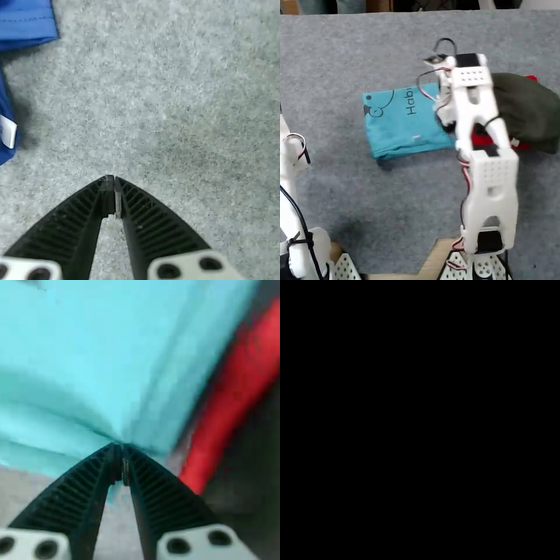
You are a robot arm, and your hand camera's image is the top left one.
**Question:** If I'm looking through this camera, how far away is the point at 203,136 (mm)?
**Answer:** 164 mm

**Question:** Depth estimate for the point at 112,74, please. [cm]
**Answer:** 15.6 cm

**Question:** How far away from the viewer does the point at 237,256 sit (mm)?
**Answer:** 177 mm

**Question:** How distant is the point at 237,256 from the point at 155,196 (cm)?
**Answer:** 6.7 cm

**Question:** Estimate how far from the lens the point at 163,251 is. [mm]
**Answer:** 84 mm

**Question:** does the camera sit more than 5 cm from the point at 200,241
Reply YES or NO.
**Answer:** YES

